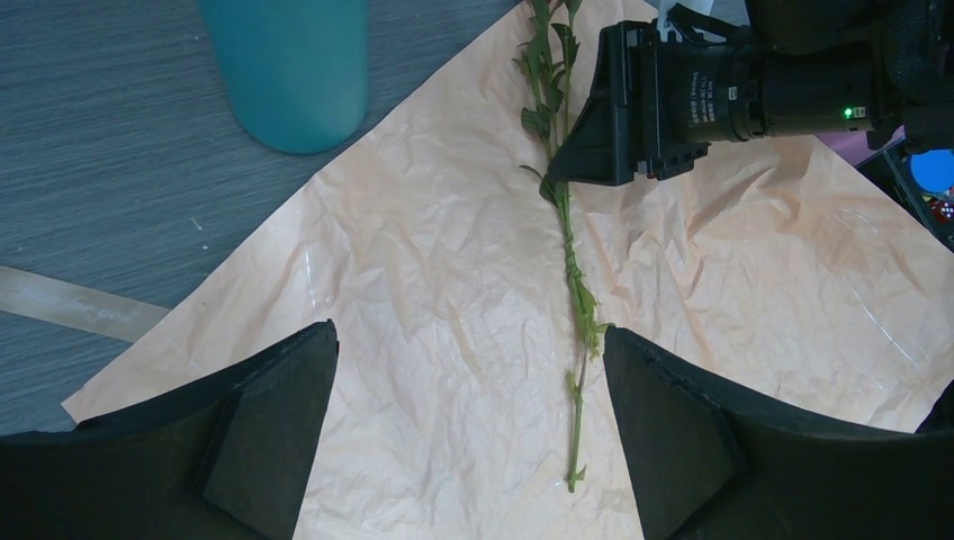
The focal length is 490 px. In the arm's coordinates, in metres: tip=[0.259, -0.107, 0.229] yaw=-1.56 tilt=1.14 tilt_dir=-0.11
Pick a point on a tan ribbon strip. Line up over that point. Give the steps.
Tan ribbon strip: at (44, 298)
Going straight down, the gripper lands at: (396, 366)
Error right in the picture ~ -0.219 m
Error up in the picture ~ 0.038 m
Picture right, in the arm's axes = (cos(yaw), sin(yaw)) = (cos(-1.56), sin(-1.56)) = (0.011, -1.000)
Picture up, in the arm's axes = (-sin(yaw), cos(yaw)) = (1.000, 0.011)
Move = error right * picture right + error up * picture up = -0.219 * (0.011, -1.000) + 0.038 * (1.000, 0.011) = (0.036, 0.219) m
Target = tip + move = (0.259, -0.107) + (0.036, 0.219) = (0.295, 0.112) m
Length of the move = sqrt(0.036**2 + 0.219**2) = 0.222 m
Lined up to begin with (within 0.02 m)? 0.222 >= 0.02, so no
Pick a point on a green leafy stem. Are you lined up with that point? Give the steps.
Green leafy stem: at (548, 73)
Going straight down, the gripper lands at: (396, 366)
Error right in the picture ~ 0.119 m
Error up in the picture ~ 0.249 m
Picture right, in the arm's axes = (cos(yaw), sin(yaw)) = (cos(-1.56), sin(-1.56)) = (0.011, -1.000)
Picture up, in the arm's axes = (-sin(yaw), cos(yaw)) = (1.000, 0.011)
Move = error right * picture right + error up * picture up = 0.119 * (0.011, -1.000) + 0.249 * (1.000, 0.011) = (0.250, -0.116) m
Target = tip + move = (0.259, -0.107) + (0.250, -0.116) = (0.509, -0.223) m
Length of the move = sqrt(0.250**2 + (-0.116)**2) = 0.276 m
Lined up (within 0.02 m)? 0.276 >= 0.02, so no
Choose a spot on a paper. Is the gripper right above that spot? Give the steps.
Paper: at (756, 259)
Going straight down, the gripper lands at: (396, 366)
Error right in the picture ~ 0.317 m
Error up in the picture ~ 0.098 m
Picture right, in the arm's axes = (cos(yaw), sin(yaw)) = (cos(-1.56), sin(-1.56)) = (0.011, -1.000)
Picture up, in the arm's axes = (-sin(yaw), cos(yaw)) = (1.000, 0.011)
Move = error right * picture right + error up * picture up = 0.317 * (0.011, -1.000) + 0.098 * (1.000, 0.011) = (0.101, -0.316) m
Target = tip + move = (0.259, -0.107) + (0.101, -0.316) = (0.360, -0.423) m
Length of the move = sqrt(0.101**2 + (-0.316)**2) = 0.332 m
Lined up (within 0.02 m)? 0.332 >= 0.02, so no
